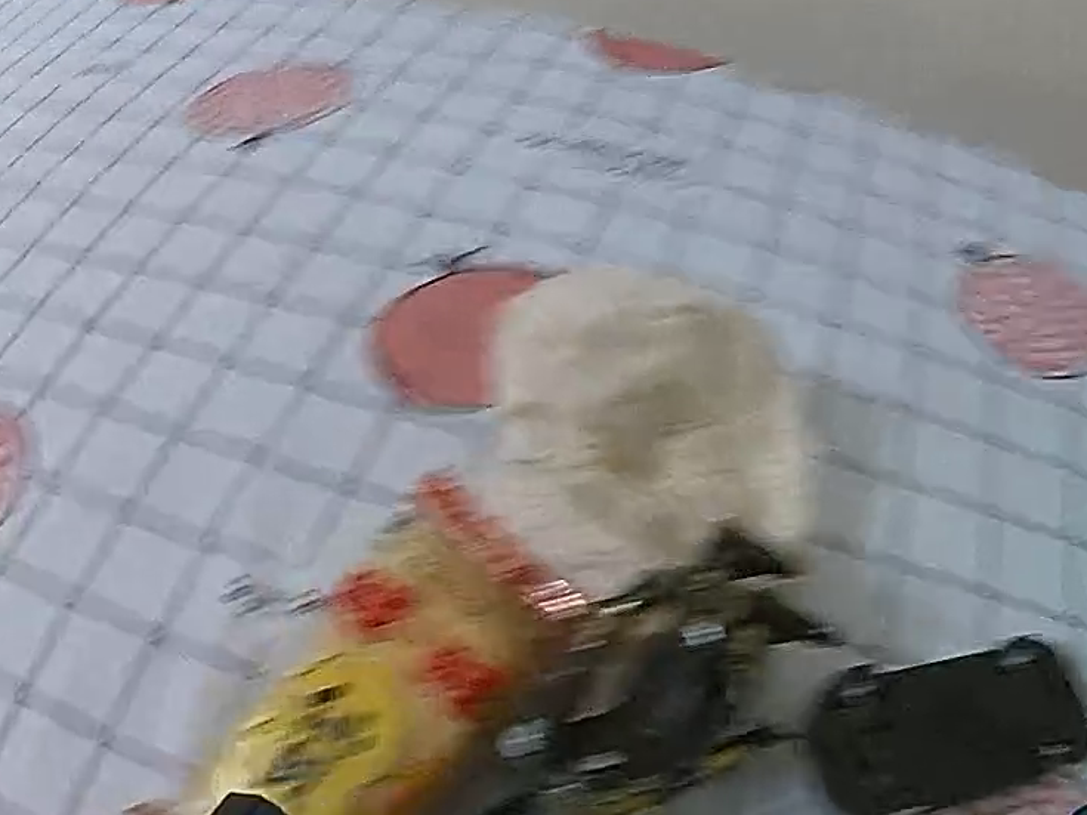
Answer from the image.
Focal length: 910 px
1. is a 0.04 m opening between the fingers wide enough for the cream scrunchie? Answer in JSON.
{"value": false}
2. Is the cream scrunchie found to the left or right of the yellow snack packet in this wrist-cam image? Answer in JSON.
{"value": "right"}
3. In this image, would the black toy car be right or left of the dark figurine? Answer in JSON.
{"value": "right"}
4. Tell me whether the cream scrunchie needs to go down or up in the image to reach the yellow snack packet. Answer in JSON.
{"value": "down"}
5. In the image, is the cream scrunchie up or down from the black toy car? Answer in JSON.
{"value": "up"}
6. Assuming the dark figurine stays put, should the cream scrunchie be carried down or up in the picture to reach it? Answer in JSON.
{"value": "down"}
